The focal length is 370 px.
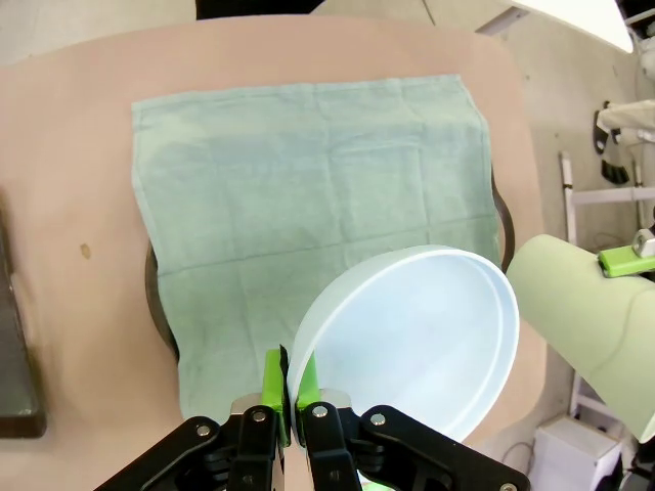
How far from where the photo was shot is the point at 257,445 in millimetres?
90

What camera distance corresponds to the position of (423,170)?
41.0cm

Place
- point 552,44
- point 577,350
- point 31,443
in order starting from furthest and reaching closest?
point 552,44
point 31,443
point 577,350

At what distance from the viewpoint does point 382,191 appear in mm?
399

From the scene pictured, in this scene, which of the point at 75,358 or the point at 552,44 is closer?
the point at 75,358

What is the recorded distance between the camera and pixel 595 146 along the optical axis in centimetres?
171.2

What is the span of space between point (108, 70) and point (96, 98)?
1.39 inches

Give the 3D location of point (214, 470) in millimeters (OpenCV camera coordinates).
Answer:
(-31, 63, 93)

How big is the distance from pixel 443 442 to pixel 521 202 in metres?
0.471

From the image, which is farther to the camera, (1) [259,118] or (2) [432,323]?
(1) [259,118]

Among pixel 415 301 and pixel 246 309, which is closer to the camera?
pixel 415 301

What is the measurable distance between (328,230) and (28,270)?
1.091 ft

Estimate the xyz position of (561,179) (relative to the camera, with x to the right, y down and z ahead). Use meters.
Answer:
(1.253, -0.383, 1.617)

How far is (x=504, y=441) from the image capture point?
162.1 cm

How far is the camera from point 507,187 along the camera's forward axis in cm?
46.0

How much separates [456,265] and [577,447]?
2.070 m

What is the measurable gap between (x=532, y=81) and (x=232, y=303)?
1.916 metres

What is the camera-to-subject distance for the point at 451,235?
1.393 feet

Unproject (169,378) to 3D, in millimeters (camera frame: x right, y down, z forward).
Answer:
(-160, 134, 360)

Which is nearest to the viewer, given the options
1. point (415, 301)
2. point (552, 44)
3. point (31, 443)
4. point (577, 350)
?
point (415, 301)

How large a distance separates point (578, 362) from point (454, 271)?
0.391 feet

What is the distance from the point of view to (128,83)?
0.331 m

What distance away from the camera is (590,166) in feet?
5.573
